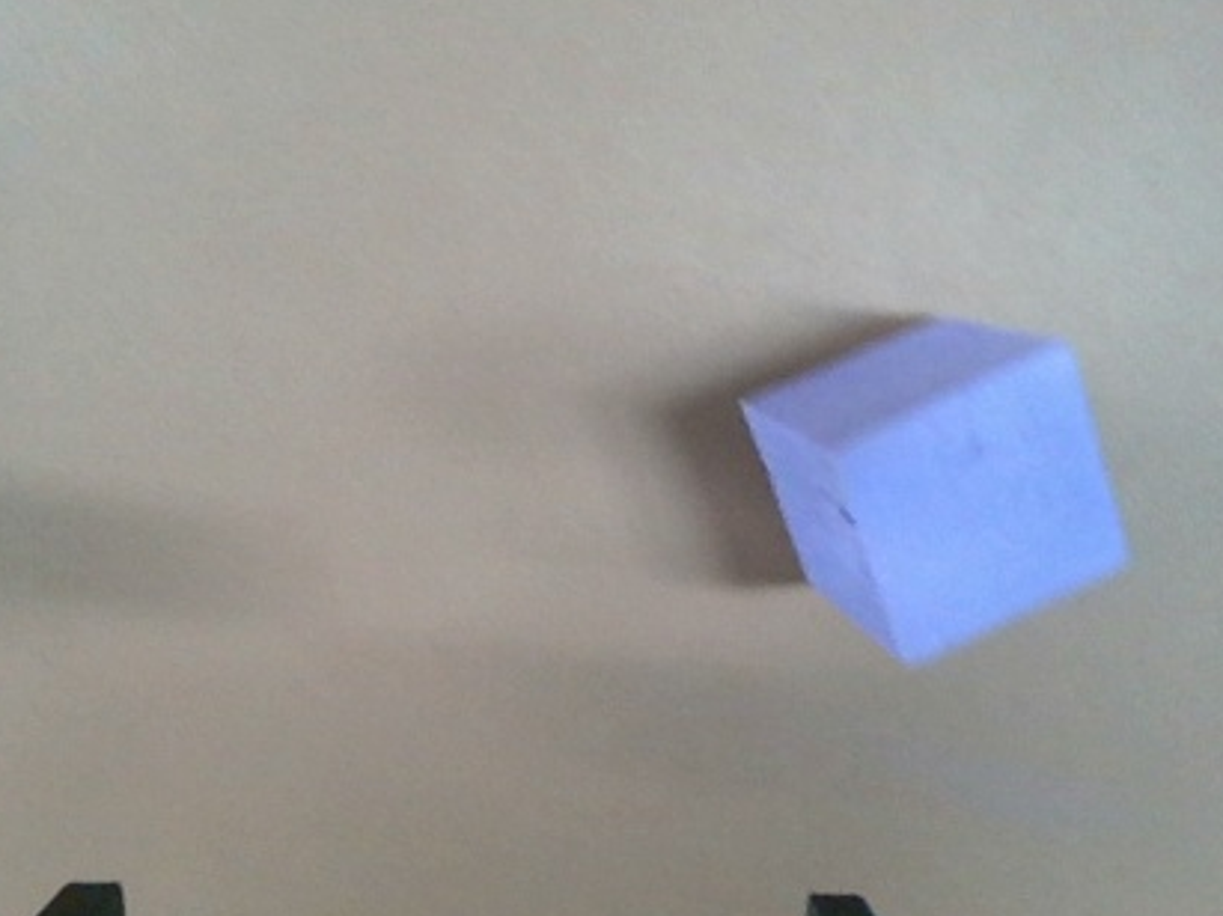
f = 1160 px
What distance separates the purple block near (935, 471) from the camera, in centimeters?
26.1 cm
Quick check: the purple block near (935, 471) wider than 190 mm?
no
